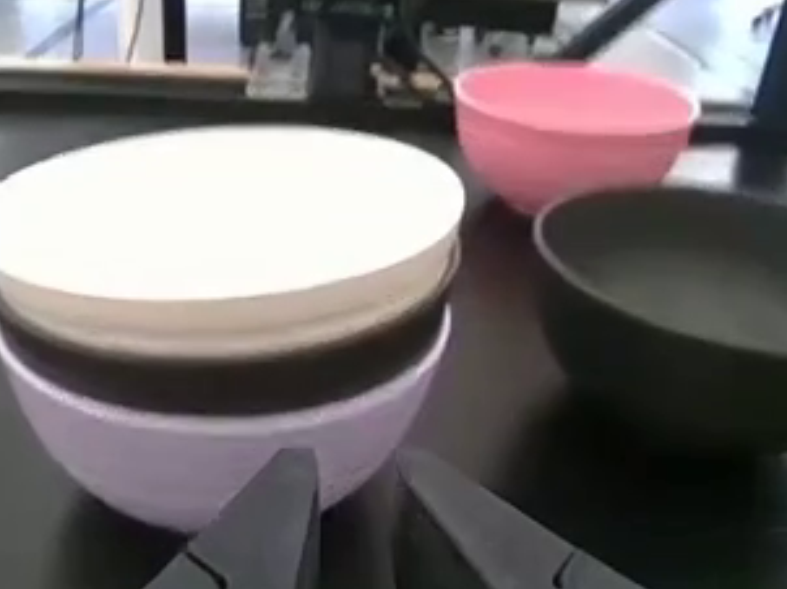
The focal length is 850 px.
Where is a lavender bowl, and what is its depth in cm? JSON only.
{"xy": [162, 465], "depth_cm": 23.4}
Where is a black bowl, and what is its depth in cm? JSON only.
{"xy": [749, 319], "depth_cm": 37.7}
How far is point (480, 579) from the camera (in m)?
0.071
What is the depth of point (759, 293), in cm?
37.7
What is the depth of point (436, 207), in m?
0.259
